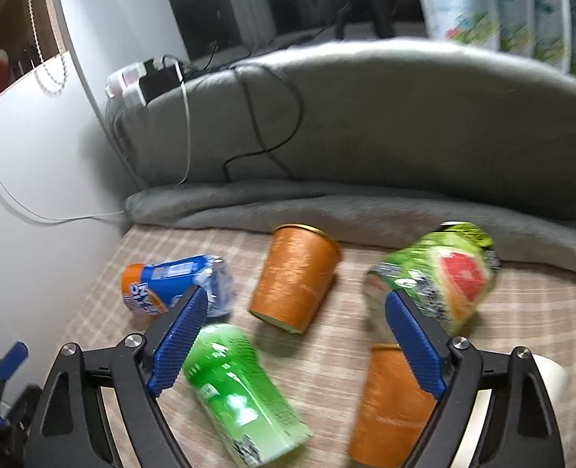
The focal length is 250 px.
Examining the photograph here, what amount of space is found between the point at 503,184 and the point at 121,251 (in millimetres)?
581

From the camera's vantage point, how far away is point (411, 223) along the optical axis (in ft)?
0.770

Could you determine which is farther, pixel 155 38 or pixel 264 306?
pixel 155 38

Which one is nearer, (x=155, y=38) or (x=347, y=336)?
(x=347, y=336)

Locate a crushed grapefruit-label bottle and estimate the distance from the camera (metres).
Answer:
(439, 283), 0.139 metres

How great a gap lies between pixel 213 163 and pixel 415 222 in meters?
0.274

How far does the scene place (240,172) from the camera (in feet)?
1.092

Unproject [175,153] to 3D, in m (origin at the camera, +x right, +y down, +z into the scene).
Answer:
(-0.177, -0.124, 0.353)

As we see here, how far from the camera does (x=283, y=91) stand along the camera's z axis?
0.729ft

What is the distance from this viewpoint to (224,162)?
0.328 metres

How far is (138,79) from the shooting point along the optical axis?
0.919 feet

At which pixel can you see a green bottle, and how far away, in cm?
(243,397), 14.5 cm

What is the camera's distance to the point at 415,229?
0.235 meters

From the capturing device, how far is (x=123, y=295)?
0.781 feet

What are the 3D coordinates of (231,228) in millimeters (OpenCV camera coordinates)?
(-79, -8, 347)

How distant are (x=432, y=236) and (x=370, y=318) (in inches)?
3.75

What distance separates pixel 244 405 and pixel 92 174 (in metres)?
0.496

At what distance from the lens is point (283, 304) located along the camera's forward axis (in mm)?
197

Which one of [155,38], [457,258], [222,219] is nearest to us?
[457,258]

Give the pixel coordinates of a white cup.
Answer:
(551, 375)
